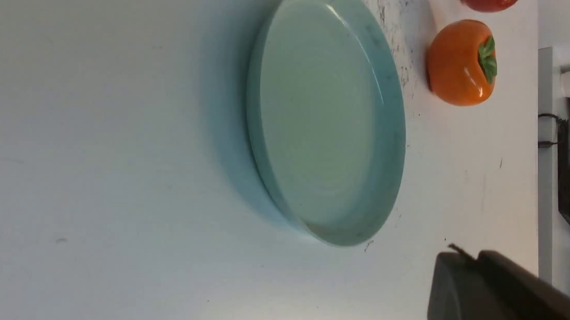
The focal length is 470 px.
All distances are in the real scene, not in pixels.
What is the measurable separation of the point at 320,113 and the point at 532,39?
765 millimetres

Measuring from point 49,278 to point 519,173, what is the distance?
2.549 feet

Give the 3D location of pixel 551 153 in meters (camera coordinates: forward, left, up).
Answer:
(1.071, -0.608, 0.015)

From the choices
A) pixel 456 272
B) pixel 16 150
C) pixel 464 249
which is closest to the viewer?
pixel 456 272

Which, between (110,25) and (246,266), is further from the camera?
(246,266)

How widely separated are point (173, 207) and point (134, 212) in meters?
0.022

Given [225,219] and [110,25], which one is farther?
[225,219]

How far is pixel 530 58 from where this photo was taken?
0.893m

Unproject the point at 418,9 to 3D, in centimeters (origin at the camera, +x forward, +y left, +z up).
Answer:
(48.8, -13.8, 15.6)

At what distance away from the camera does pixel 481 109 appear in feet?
2.114

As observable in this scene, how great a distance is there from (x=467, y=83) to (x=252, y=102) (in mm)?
285

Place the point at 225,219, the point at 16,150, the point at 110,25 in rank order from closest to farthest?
1. the point at 16,150
2. the point at 110,25
3. the point at 225,219

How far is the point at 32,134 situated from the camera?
18.4 centimetres

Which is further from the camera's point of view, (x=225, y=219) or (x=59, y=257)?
(x=225, y=219)

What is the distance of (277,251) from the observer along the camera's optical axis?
29.5cm

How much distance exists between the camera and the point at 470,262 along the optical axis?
107mm

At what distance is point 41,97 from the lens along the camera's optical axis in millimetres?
187

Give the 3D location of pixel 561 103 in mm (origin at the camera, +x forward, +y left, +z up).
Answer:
(1178, -693, 142)

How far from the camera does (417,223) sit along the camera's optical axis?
0.465 meters

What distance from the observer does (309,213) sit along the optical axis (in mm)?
318

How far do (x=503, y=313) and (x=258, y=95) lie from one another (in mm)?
193

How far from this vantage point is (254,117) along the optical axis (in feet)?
0.872

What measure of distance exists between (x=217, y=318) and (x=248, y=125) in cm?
10.9
